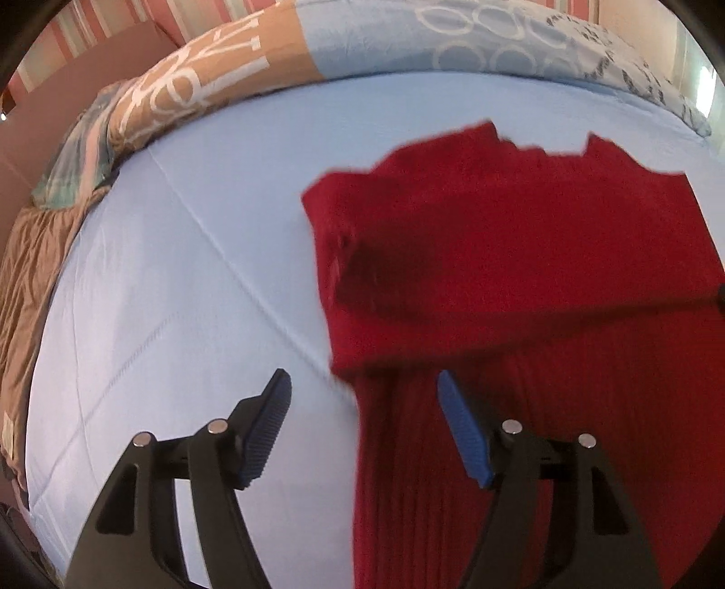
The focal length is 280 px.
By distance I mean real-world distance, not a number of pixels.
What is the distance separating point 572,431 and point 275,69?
0.569 metres

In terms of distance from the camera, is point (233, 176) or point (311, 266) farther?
point (233, 176)

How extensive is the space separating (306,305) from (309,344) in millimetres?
26

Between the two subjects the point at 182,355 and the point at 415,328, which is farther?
the point at 182,355

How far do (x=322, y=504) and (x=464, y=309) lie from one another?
124mm

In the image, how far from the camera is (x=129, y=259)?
0.242 metres

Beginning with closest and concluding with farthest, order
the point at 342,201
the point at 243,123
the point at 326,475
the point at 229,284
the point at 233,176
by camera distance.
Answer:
the point at 326,475 → the point at 342,201 → the point at 229,284 → the point at 233,176 → the point at 243,123

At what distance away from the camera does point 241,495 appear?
0.384ft

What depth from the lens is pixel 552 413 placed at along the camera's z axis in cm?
10.7

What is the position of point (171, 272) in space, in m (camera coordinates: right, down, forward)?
(-0.175, -0.023, 0.213)

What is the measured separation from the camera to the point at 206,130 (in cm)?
37.4

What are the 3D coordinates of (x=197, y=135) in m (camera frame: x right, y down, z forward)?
(-0.295, -0.289, 0.373)

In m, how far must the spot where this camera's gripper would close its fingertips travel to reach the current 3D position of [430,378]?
0.033

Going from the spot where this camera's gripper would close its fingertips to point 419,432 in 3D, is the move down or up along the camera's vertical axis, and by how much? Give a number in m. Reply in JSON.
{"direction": "down", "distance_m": 0.028}

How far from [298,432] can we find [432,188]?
0.177 m

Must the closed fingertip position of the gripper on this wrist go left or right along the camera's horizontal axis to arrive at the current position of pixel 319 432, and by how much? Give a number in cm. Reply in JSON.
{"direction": "left", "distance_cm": 2.2}

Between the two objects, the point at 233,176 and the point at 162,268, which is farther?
the point at 233,176

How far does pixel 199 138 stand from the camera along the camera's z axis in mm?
362

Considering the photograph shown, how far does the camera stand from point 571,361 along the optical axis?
116mm

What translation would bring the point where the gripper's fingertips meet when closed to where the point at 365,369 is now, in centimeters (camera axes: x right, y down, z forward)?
(0.2, -0.1, -0.3)

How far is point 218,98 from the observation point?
38.3 centimetres

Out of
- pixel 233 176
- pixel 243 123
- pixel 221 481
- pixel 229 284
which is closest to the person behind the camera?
pixel 221 481

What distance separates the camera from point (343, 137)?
10.27 inches

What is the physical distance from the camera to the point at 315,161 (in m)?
0.247

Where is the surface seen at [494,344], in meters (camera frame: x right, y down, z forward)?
(0.064, 0.023, 0.125)

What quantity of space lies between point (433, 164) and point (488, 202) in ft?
0.192

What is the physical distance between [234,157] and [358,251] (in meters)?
0.264
